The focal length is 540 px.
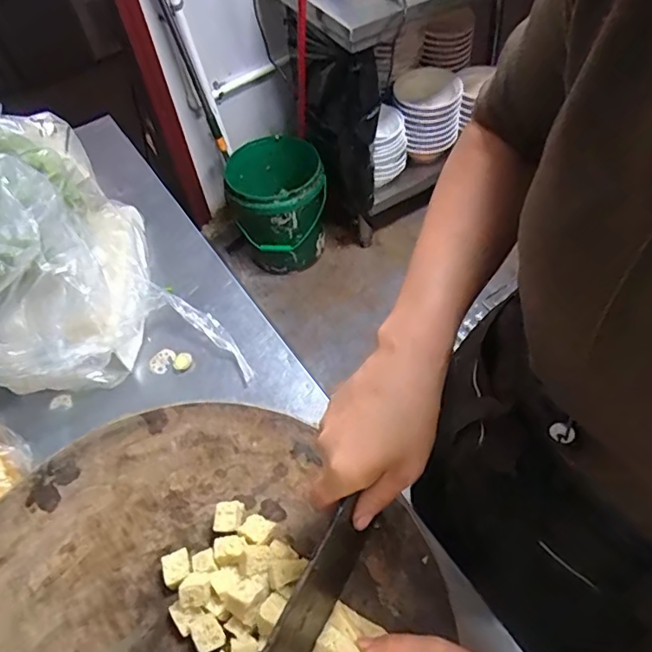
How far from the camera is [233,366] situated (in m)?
0.692

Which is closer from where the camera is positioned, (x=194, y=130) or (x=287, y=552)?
(x=287, y=552)

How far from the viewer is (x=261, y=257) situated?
163.9 centimetres

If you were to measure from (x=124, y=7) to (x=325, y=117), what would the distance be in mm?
586

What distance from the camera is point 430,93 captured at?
1.673 metres

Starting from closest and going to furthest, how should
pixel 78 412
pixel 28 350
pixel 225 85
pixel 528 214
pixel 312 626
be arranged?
pixel 528 214 → pixel 312 626 → pixel 28 350 → pixel 78 412 → pixel 225 85

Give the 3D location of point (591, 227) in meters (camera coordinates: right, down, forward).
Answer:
(0.125, -0.046, 0.255)

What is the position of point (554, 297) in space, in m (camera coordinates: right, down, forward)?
(0.121, -0.015, 0.286)

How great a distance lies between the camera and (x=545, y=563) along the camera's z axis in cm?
41.5

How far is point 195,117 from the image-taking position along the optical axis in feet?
5.294

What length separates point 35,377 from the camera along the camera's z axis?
0.604 metres

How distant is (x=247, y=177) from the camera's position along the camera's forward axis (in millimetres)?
1603

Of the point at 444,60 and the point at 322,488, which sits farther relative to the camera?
the point at 444,60

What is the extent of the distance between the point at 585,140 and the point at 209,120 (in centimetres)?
149.3

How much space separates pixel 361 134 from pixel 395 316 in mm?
1182

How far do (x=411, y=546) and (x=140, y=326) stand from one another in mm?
442

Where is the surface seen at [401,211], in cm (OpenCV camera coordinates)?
(23.9, -36.2, 170.6)

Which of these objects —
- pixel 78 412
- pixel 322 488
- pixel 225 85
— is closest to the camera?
pixel 322 488

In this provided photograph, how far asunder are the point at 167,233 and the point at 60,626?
557 millimetres

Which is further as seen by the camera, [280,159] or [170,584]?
[280,159]

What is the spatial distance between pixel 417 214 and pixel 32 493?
1483mm

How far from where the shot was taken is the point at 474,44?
1.664 meters

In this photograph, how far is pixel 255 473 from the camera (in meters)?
0.529
